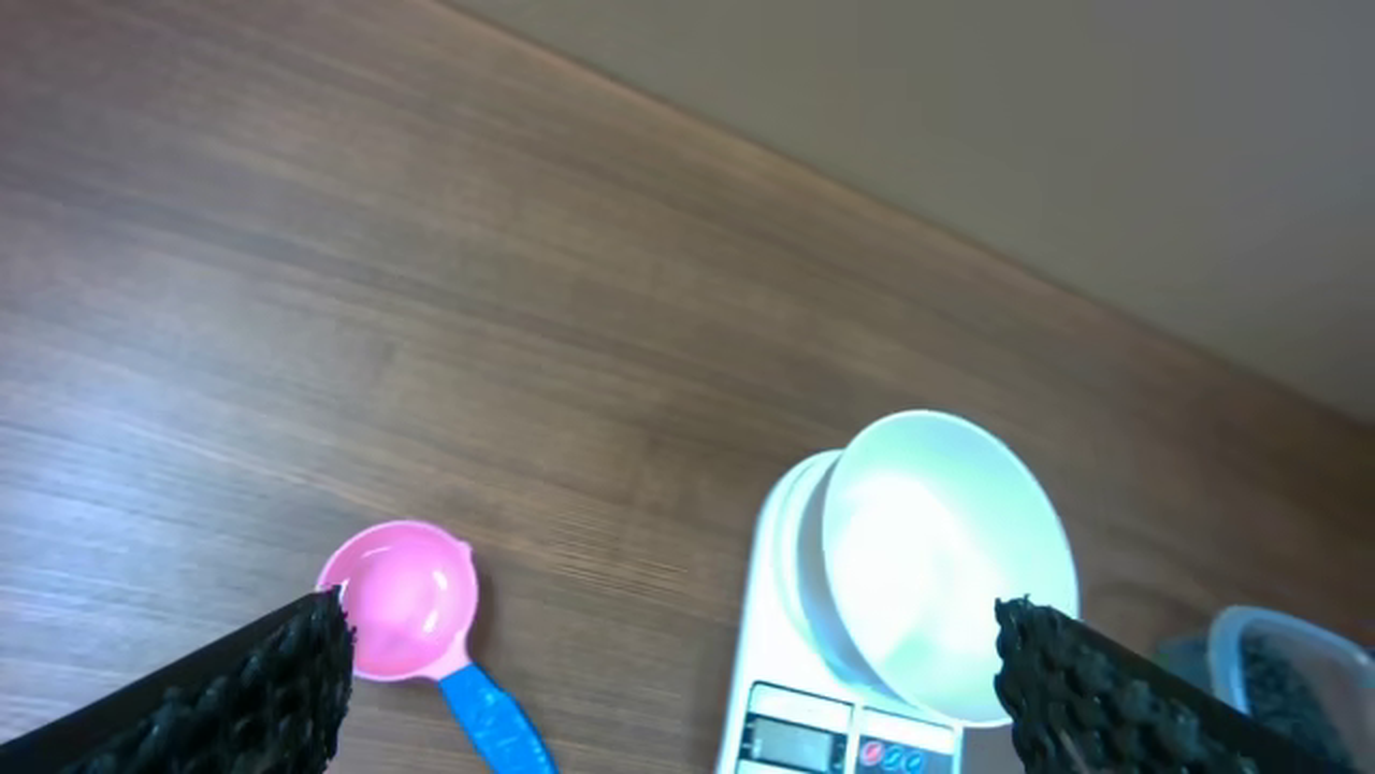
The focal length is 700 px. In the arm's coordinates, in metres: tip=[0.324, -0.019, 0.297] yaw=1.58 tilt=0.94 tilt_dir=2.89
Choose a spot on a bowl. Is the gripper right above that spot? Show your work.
Bowl: at (946, 564)
Where the gripper would land: (487, 688)
Gap right in the image ≈ 0.270 m
Gap up in the image ≈ 0.079 m
Image right, in the arm's axes = (cos(yaw), sin(yaw)) = (cos(1.58), sin(1.58)) = (-0.009, 1.000)
Image up, in the arm's axes = (-sin(yaw), cos(yaw)) = (-1.000, -0.009)
Move = gap right × image right + gap up × image up = 0.270 × (-0.009, 1.000) + 0.079 × (-1.000, -0.009) = (-0.081, 0.269) m
New position = tip + move = (0.324, -0.019) + (-0.081, 0.269) = (0.243, 0.250) m
Distance to move = √((-0.081)² + 0.269²) = 0.281 m
Lined up (within 0.02 m)? 0.281 ≥ 0.02, so no
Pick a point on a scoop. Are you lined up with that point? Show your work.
Scoop: at (404, 598)
Where the gripper would land: (487, 688)
Gap right in the image ≈ -0.046 m
Gap up in the image ≈ 0.042 m
Image right, in the arm's axes = (cos(yaw), sin(yaw)) = (cos(1.58), sin(1.58)) = (-0.009, 1.000)
Image up, in the arm's axes = (-sin(yaw), cos(yaw)) = (-1.000, -0.009)
Move = gap right × image right + gap up × image up = -0.046 × (-0.009, 1.000) + 0.042 × (-1.000, -0.009) = (-0.042, -0.046) m
New position = tip + move = (0.324, -0.019) + (-0.042, -0.046) = (0.282, -0.065) m
Distance to move = √((-0.042)² + (-0.046)²) = 0.062 m
Lined up (within 0.02 m)? 0.062 ≥ 0.02, so no
